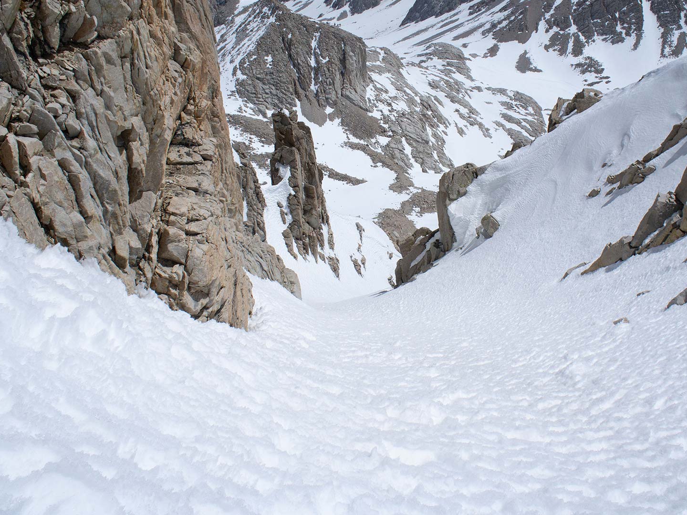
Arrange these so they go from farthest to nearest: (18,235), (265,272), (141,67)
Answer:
(265,272), (141,67), (18,235)

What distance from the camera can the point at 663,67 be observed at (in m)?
21.6

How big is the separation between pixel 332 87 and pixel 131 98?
6721 cm

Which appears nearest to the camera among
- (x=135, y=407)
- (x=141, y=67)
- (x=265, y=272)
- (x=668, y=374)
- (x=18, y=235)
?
(x=135, y=407)

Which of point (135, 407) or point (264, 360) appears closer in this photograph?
point (135, 407)

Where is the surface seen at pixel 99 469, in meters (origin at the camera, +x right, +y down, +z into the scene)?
(-1.46, 1.29, 2.56)

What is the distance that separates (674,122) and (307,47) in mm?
65713

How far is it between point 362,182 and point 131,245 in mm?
47396

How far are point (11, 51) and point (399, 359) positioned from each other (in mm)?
7506

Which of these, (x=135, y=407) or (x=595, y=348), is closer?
(x=135, y=407)

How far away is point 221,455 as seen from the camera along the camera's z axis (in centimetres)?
327

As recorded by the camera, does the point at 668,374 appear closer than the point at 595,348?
Yes

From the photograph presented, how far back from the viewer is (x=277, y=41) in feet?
230

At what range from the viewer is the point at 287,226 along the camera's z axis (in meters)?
26.5

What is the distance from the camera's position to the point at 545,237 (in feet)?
57.5

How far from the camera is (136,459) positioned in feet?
9.36

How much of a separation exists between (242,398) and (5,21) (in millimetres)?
4715

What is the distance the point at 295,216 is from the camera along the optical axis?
2682 cm

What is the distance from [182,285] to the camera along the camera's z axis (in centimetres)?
699

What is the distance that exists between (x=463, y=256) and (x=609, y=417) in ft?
55.6

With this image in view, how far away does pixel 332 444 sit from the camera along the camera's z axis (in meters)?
4.00

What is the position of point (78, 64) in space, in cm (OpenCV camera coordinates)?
(-343, -255, 557)

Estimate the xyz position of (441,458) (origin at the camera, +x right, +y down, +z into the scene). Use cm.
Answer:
(101, 205, 390)
